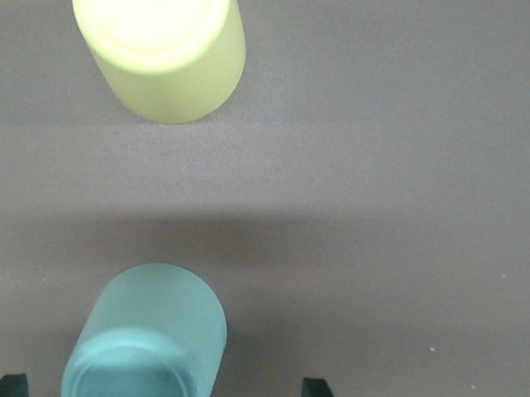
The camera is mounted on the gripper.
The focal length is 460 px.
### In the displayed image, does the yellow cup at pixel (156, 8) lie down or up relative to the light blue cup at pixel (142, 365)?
up

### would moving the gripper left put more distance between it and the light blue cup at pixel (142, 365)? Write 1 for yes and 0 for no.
0

